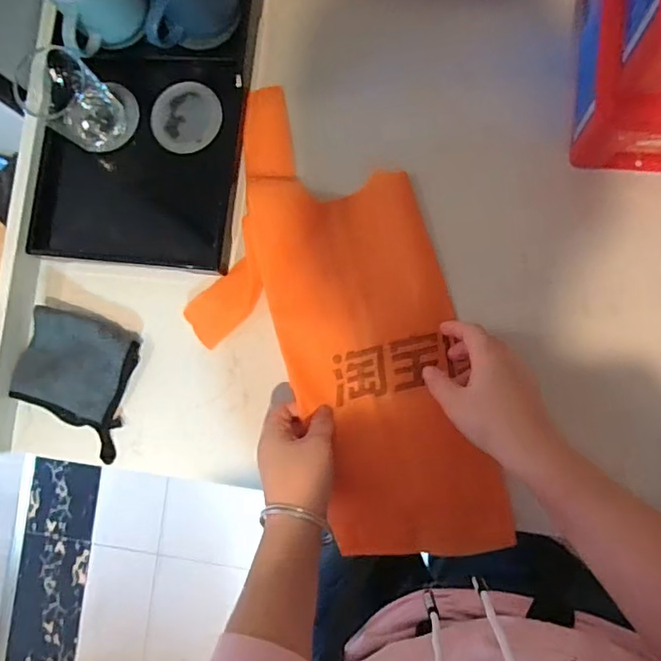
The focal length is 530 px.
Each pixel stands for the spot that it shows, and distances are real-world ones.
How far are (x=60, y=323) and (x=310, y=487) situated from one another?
1.123 feet

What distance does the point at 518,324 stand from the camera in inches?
20.45

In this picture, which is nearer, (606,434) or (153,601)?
(606,434)

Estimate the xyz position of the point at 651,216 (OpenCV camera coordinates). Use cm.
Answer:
(30.1, -10.7, 49.7)

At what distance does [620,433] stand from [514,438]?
0.16 meters

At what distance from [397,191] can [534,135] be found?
5.77 inches

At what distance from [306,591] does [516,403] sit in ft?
0.69

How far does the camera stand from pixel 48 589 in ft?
4.94

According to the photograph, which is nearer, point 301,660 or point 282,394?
point 301,660

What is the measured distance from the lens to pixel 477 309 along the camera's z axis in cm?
52.2

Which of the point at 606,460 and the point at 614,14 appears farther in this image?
the point at 606,460

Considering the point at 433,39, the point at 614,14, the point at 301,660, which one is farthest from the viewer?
the point at 433,39

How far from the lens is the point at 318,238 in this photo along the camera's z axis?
0.54 meters

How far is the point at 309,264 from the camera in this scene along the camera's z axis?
0.53m

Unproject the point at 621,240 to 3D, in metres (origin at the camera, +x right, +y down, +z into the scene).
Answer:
(0.278, -0.086, 0.506)

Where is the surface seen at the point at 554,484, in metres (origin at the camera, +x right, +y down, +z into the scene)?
(0.160, 0.110, 0.379)

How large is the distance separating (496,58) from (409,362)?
1.061ft

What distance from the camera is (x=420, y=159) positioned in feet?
1.77

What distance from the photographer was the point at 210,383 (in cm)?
55.2

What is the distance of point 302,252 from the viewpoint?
1.744ft

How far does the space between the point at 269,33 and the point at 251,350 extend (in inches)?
13.99

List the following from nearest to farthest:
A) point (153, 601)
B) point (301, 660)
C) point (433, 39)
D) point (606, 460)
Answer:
point (301, 660), point (606, 460), point (433, 39), point (153, 601)

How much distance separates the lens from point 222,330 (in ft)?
1.80
